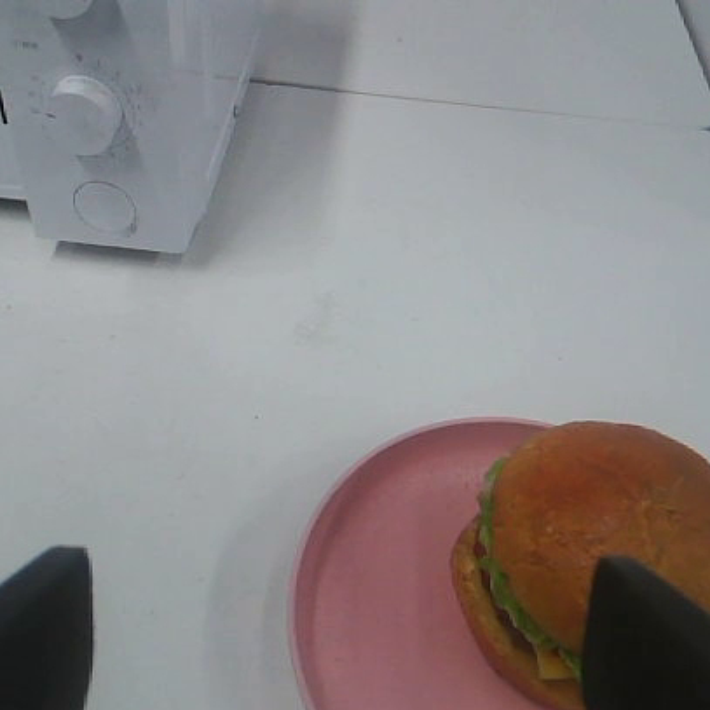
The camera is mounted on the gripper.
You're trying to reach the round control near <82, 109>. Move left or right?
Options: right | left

left

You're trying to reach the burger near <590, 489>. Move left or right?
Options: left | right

right

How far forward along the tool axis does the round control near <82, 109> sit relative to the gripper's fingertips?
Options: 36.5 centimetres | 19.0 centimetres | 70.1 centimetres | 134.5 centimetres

36.5 centimetres

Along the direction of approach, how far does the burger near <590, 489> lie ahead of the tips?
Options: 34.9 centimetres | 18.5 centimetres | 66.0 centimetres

18.5 centimetres

